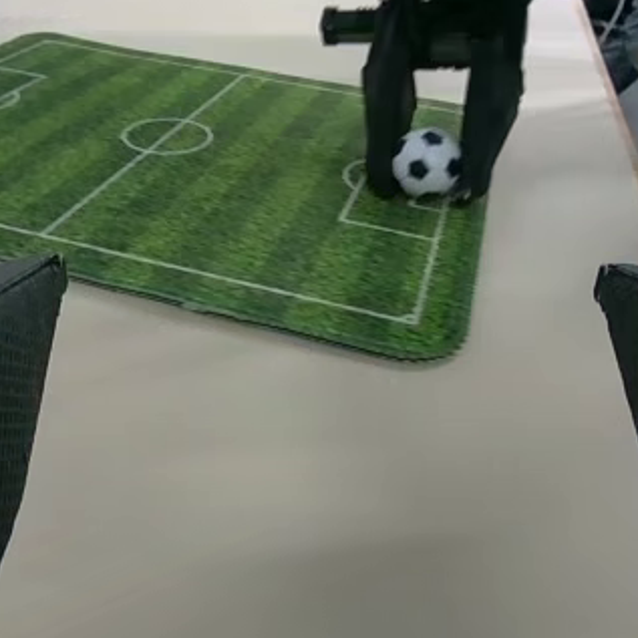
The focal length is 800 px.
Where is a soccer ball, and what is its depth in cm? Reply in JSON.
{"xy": [427, 153], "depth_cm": 25.4}
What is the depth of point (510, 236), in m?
0.245
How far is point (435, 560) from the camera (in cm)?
13.2
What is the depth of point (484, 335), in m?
0.195
